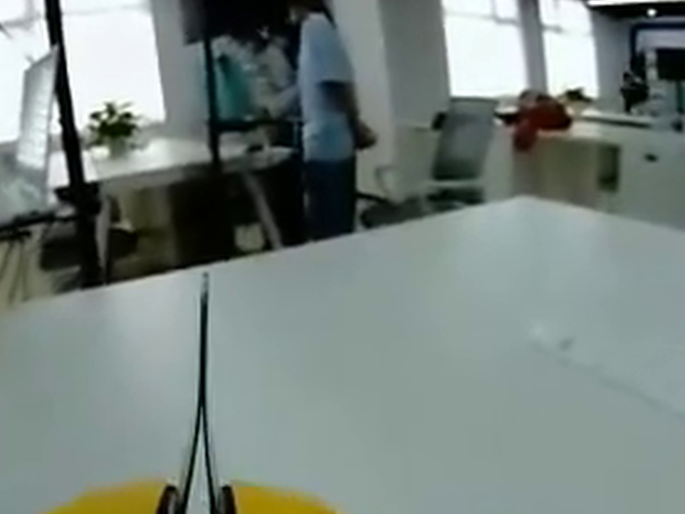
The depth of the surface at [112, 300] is 634mm.
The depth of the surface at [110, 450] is 347mm.
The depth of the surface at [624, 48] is 6153mm.
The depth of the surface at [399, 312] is 600mm.
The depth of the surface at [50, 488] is 298mm.
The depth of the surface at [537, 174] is 2885mm.
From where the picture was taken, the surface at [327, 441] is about 377mm away.
